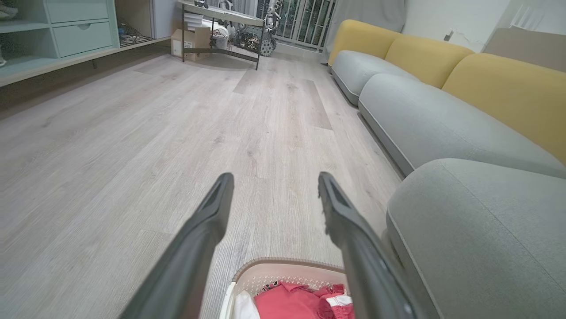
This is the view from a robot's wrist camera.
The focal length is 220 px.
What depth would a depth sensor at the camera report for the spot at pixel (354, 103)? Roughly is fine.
1986 mm
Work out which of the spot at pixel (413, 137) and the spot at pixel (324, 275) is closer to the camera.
The spot at pixel (324, 275)
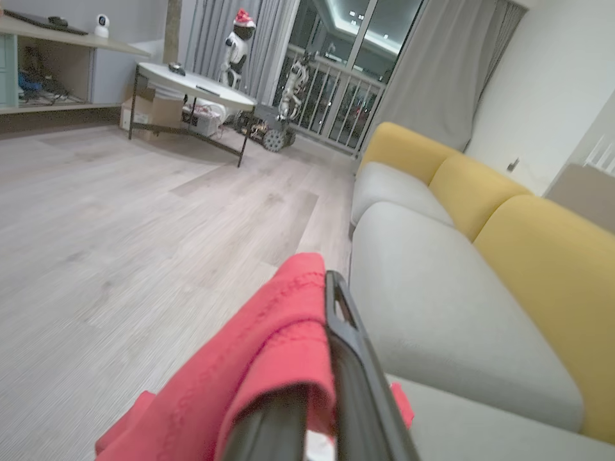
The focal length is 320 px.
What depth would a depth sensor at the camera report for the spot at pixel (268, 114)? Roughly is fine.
3343 mm
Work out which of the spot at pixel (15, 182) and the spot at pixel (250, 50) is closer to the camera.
The spot at pixel (15, 182)
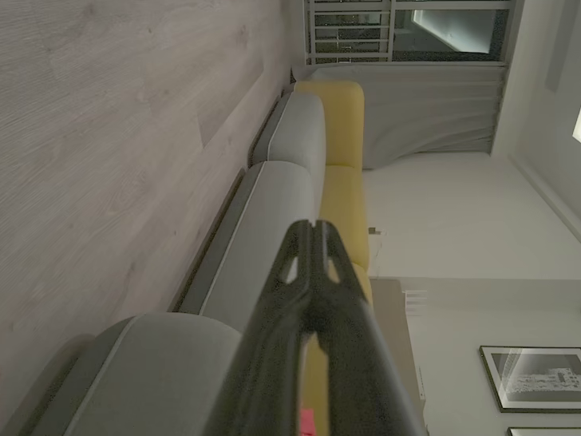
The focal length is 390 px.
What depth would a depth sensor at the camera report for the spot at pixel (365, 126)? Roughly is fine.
3949 mm
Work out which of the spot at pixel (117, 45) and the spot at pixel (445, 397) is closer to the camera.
The spot at pixel (117, 45)
